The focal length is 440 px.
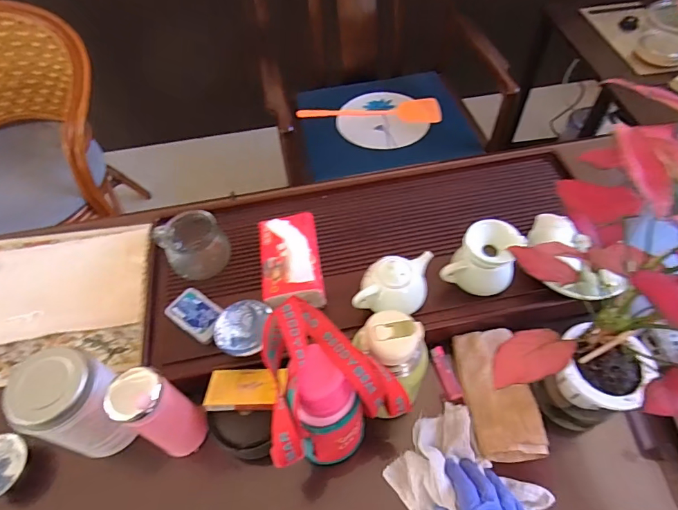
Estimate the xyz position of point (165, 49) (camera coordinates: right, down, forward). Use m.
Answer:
(-0.841, -0.992, 2.111)

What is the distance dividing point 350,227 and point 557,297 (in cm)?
33.8

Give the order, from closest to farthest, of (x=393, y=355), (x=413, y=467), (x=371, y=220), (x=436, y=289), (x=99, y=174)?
(x=393, y=355) → (x=413, y=467) → (x=436, y=289) → (x=371, y=220) → (x=99, y=174)

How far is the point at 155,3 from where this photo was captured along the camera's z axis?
197.9cm

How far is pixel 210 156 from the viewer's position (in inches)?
86.10

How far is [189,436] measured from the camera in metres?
0.57

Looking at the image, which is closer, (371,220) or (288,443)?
(288,443)

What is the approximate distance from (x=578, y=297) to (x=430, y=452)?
11.85 inches

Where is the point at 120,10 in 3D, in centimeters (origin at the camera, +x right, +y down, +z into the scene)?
(-96.5, -108.1, 193.1)

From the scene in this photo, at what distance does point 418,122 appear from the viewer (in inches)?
53.11

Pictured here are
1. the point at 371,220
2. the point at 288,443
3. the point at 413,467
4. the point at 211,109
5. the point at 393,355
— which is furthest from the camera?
the point at 211,109

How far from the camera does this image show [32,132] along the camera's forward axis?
4.296ft

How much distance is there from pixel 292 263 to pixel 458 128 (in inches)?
36.01

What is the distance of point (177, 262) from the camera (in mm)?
662

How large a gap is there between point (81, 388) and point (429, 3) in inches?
55.43

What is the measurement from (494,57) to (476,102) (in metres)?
0.34

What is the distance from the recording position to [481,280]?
0.62 meters

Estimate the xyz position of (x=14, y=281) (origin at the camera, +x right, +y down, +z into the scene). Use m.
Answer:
(-0.549, 0.045, 0.739)

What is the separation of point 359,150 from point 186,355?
84.5 centimetres

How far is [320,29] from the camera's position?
1364 mm

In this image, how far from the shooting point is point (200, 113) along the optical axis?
2310 mm

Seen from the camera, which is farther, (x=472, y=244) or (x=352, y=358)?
(x=472, y=244)

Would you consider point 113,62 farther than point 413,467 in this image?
Yes
